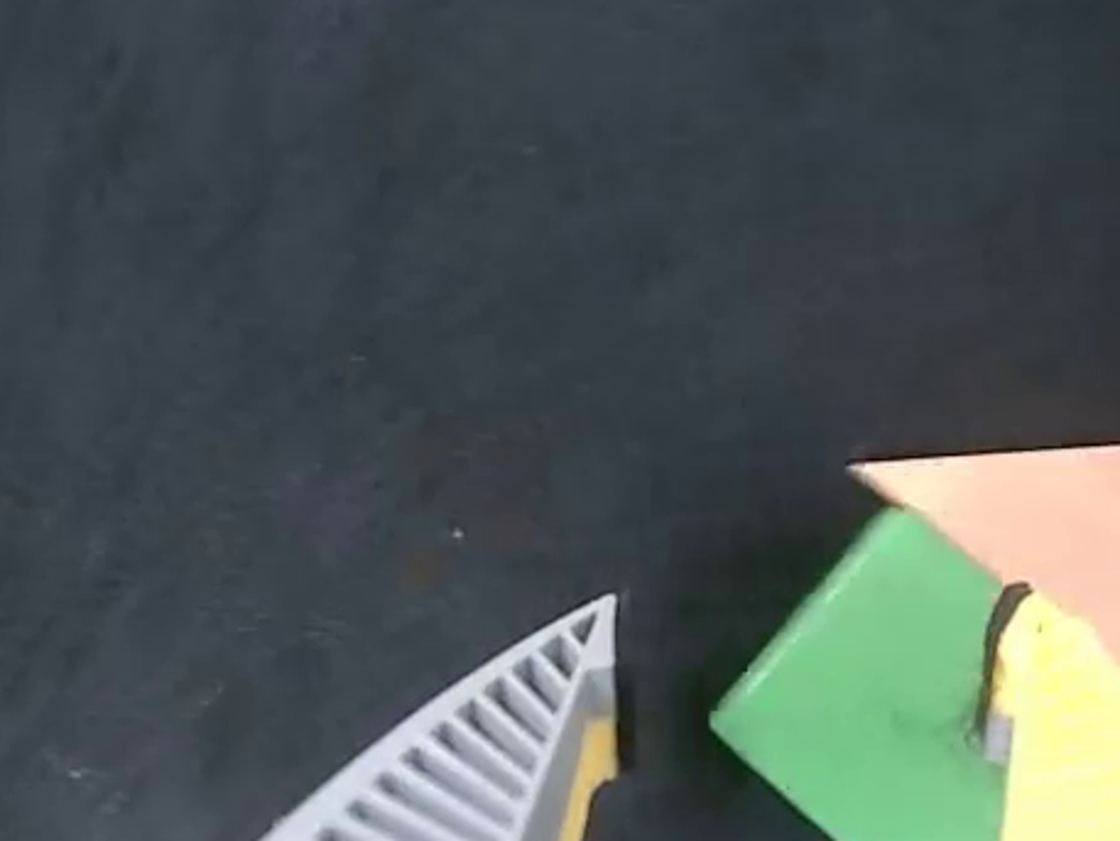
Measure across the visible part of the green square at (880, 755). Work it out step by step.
Actual size ≈ 3.1 cm
Edge pixels: (819, 828), (989, 628)
Apparent size = √((989 − 819)² + (828 − 628)²) = 262 px
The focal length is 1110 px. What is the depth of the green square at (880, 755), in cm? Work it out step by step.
Depth = focal length × actual size ÷ apparent size = 1110 × 3.1 ÷ 262 = 13.1 cm
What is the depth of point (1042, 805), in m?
0.097
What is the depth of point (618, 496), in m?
0.138
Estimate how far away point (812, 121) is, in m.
0.138
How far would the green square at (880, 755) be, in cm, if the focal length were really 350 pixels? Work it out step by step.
Depth = focal length × actual size ÷ apparent size = 350 × 3.1 ÷ 262 = 4.1 cm
